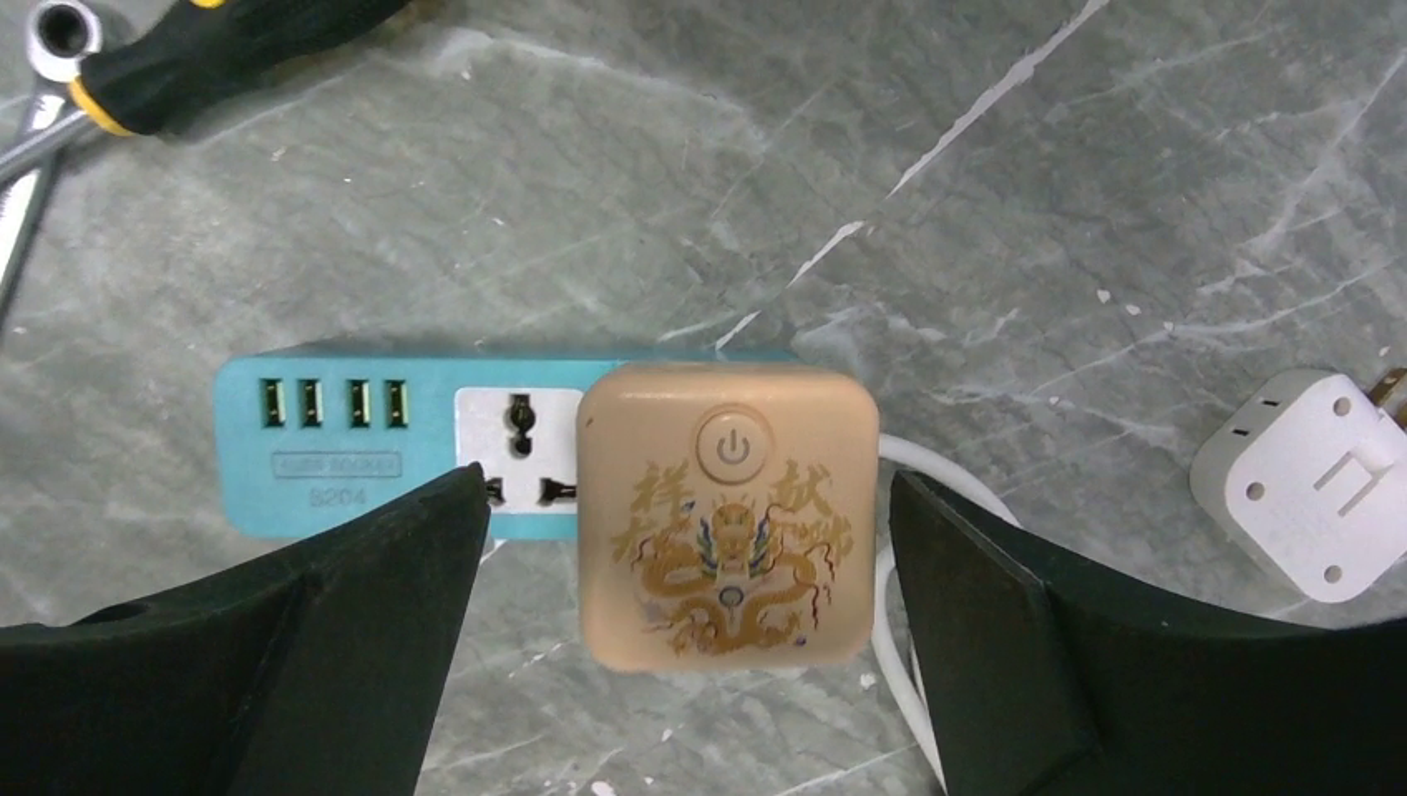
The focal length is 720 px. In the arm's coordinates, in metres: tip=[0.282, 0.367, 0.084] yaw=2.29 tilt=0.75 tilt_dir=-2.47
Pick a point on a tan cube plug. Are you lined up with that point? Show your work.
Tan cube plug: at (729, 516)
Where the gripper would land if lowered straight down: (688, 484)
Offset right in the picture ≈ 0.008 m
Offset up in the picture ≈ -0.002 m
Picture right, in the arm's axes = (cos(yaw), sin(yaw)) = (cos(2.29), sin(2.29)) = (-0.659, 0.752)
Picture up, in the arm's axes = (-sin(yaw), cos(yaw)) = (-0.752, -0.659)
Move = offset right × picture right + offset up × picture up = 0.008 × (-0.659, 0.752) + (-0.002) × (-0.752, -0.659) = (-0.004, 0.007) m
Target = tip + move = (0.282, 0.367) + (-0.004, 0.007) = (0.278, 0.374) m
Distance to move = √((-0.004)² + 0.007²) = 0.008 m
Lined up (within 0.02 m)? 0.008 < 0.02, so yes
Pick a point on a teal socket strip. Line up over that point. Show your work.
Teal socket strip: at (332, 450)
Where the gripper would land if lowered straight down: (688, 484)
Offset right in the picture ≈ -0.091 m
Offset up in the picture ≈ 0.000 m
Picture right, in the arm's axes = (cos(yaw), sin(yaw)) = (cos(2.29), sin(2.29)) = (-0.659, 0.752)
Picture up, in the arm's axes = (-sin(yaw), cos(yaw)) = (-0.752, -0.659)
Move = offset right × picture right + offset up × picture up = -0.091 × (-0.659, 0.752) + 0.000 × (-0.752, -0.659) = (0.060, -0.068) m
Target = tip + move = (0.282, 0.367) + (0.060, -0.068) = (0.342, 0.299) m
Distance to move = √(0.060² + (-0.068)²) = 0.091 m
Lined up before the move (within 0.02 m)? 0.091 ≥ 0.02, so no
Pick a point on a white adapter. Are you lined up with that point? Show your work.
White adapter: at (1311, 481)
Where the gripper would land if lowered straight down: (688, 484)
Offset right in the picture ≈ 0.191 m
Offset up in the picture ≈ -0.017 m
Picture right, in the arm's axes = (cos(yaw), sin(yaw)) = (cos(2.29), sin(2.29)) = (-0.659, 0.752)
Picture up, in the arm's axes = (-sin(yaw), cos(yaw)) = (-0.752, -0.659)
Move = offset right × picture right + offset up × picture up = 0.191 × (-0.659, 0.752) + (-0.017) × (-0.752, -0.659) = (-0.113, 0.155) m
Target = tip + move = (0.282, 0.367) + (-0.113, 0.155) = (0.169, 0.522) m
Distance to move = √((-0.113)² + 0.155²) = 0.192 m
Lined up (within 0.02 m)? 0.192 ≥ 0.02, so no
